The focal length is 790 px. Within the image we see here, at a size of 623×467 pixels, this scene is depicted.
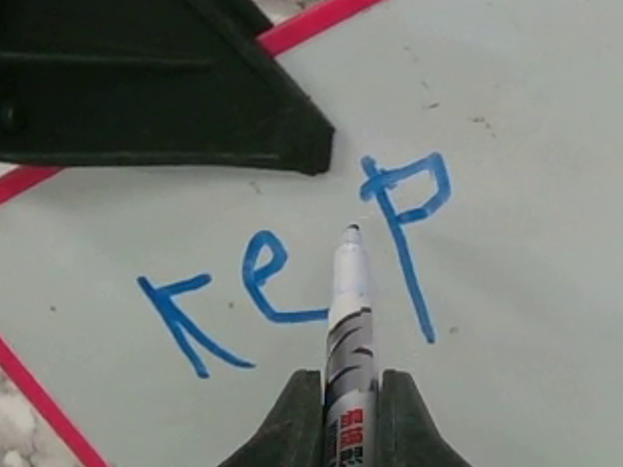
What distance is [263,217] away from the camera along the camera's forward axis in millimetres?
206

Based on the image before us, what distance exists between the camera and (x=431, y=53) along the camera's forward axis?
0.186m

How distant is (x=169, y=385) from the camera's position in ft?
0.756

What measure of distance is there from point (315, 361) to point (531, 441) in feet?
0.226

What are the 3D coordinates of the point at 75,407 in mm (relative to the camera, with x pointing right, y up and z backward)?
(-70, -52, -237)

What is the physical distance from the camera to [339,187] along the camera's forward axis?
7.90 inches

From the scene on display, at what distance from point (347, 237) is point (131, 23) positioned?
0.225 feet

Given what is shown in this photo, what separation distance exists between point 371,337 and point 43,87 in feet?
0.316

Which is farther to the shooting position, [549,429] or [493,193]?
[549,429]

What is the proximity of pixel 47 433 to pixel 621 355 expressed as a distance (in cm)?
35.6

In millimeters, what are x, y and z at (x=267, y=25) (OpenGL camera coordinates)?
(-10, 50, -194)

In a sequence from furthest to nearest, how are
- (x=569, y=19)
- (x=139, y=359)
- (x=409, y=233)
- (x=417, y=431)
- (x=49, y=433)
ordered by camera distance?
(x=49, y=433) > (x=139, y=359) > (x=409, y=233) > (x=569, y=19) > (x=417, y=431)

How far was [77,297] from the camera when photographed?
222 millimetres

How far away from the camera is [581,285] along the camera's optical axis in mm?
203

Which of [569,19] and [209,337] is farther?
[209,337]

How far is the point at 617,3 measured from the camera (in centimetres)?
17.7

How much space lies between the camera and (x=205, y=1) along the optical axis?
178 mm

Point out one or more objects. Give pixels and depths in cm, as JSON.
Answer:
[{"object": "white marker", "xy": [347, 373], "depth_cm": 13.6}]
